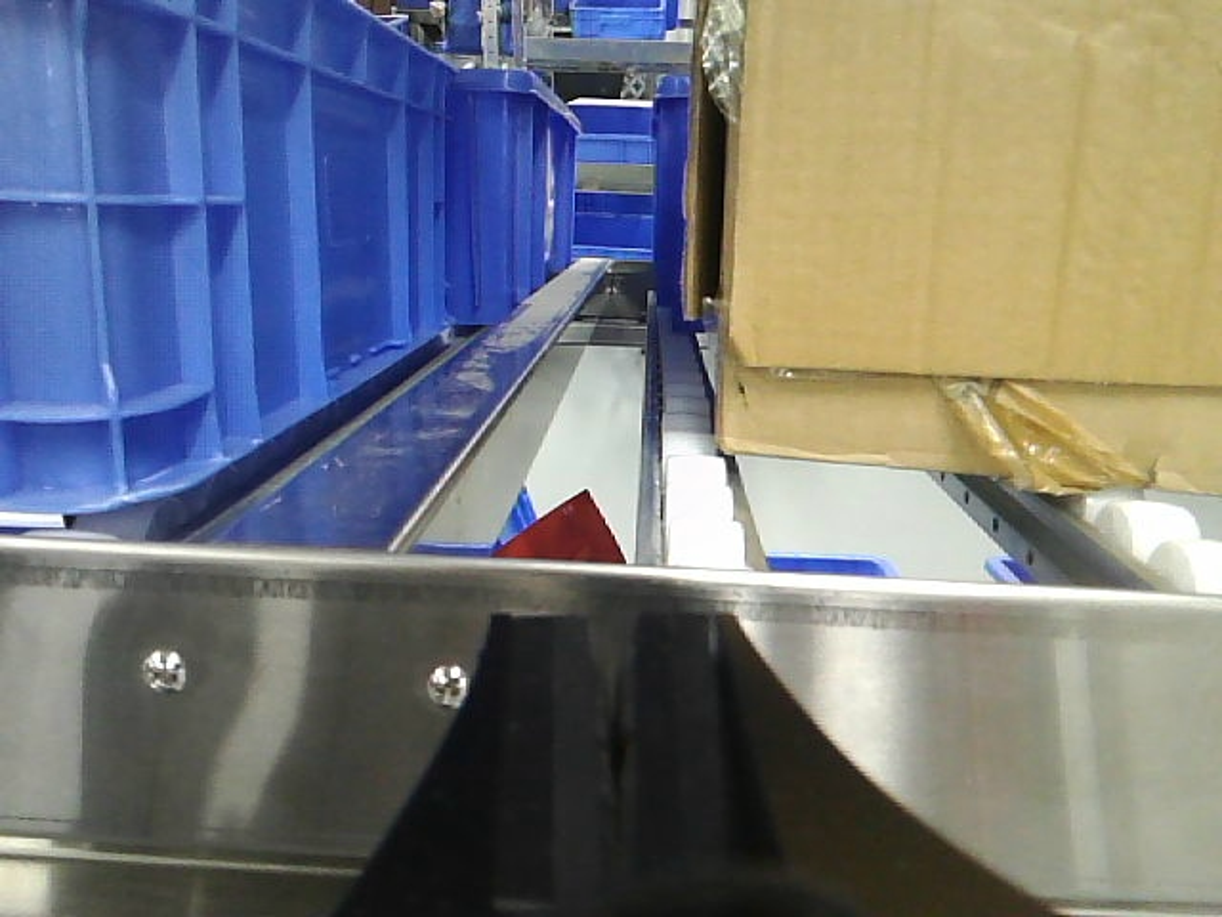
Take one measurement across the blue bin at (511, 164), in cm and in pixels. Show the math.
Physical size ≈ 16.6 cm
Edges: (508, 313), (514, 71)
Size in pixels = sqrt((514 - 508)^2 + (313 - 71)^2) = 242 px
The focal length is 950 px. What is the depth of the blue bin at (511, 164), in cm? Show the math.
Distance = focal length * physical size / size in pixels = 950 * 16.6 / 242 = 65.2 cm
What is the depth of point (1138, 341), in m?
0.32
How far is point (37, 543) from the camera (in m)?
0.19
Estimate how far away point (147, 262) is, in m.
0.26
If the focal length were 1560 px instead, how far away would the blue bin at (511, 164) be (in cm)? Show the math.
Distance = focal length * physical size / size in pixels = 1560 * 16.6 / 242 = 107.0 cm
